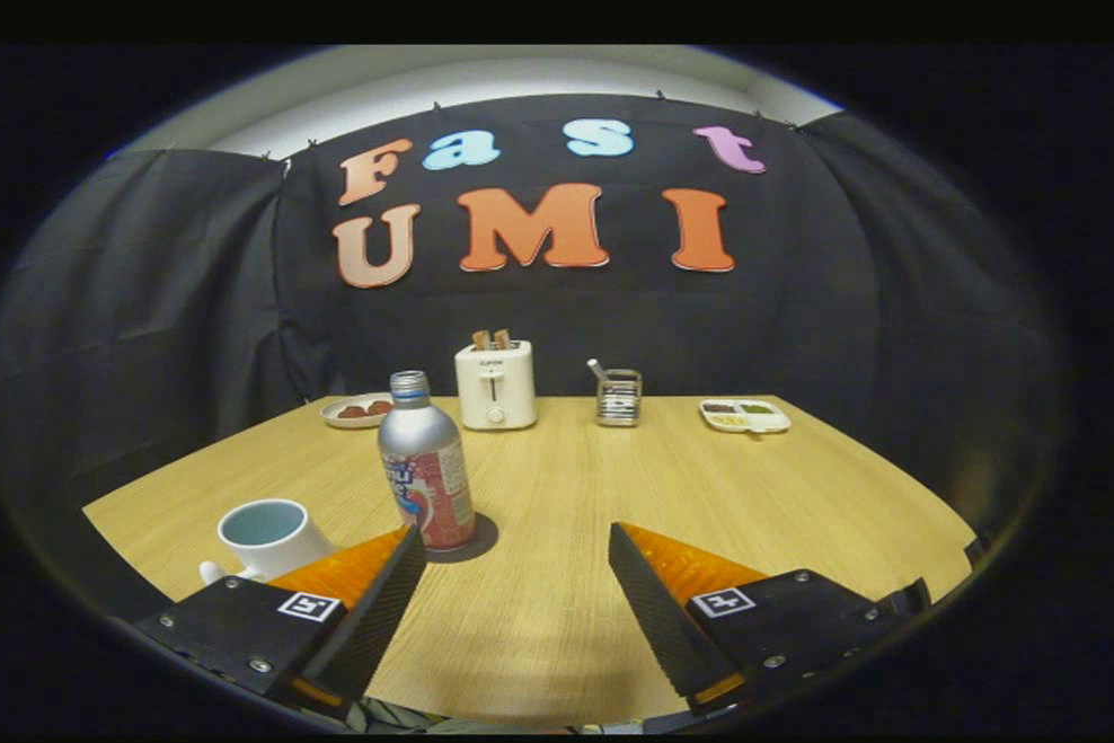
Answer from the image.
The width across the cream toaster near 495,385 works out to 132 mm.
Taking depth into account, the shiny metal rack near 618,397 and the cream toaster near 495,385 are 222 mm apart.
